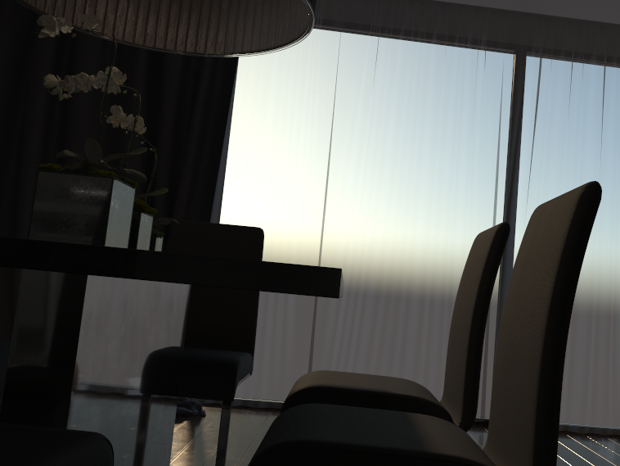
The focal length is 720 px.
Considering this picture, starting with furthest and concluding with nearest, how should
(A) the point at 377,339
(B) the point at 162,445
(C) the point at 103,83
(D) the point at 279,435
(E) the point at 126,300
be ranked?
(A) the point at 377,339
(B) the point at 162,445
(C) the point at 103,83
(E) the point at 126,300
(D) the point at 279,435

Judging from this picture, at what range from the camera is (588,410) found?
4.50 m

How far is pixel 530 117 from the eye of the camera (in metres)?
4.58

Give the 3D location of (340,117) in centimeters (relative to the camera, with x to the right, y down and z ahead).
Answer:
(20, -74, 457)

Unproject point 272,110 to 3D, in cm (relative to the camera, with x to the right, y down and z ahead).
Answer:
(-24, -78, 458)

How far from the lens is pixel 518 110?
4656 mm

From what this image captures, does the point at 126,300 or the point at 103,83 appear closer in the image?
the point at 126,300

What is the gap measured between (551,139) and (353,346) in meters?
1.88

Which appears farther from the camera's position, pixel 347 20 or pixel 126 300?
pixel 347 20

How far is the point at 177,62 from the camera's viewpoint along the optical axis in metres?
4.33

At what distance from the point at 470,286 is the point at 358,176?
2.54 m

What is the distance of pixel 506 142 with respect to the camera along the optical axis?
4604 millimetres

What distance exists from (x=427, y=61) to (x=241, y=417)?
251 cm

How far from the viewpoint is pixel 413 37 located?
4664mm

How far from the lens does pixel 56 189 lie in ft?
4.67

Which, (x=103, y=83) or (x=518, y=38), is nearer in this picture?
(x=103, y=83)

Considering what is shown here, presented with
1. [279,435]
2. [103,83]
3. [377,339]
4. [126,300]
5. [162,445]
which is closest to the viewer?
[279,435]

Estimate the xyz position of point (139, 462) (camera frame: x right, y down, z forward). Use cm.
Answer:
(-42, 56, 183)

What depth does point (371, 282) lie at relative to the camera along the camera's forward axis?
4.51m

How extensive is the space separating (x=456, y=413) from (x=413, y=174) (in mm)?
2782

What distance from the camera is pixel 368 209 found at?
178 inches

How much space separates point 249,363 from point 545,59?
3174 millimetres

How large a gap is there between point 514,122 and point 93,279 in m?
3.78
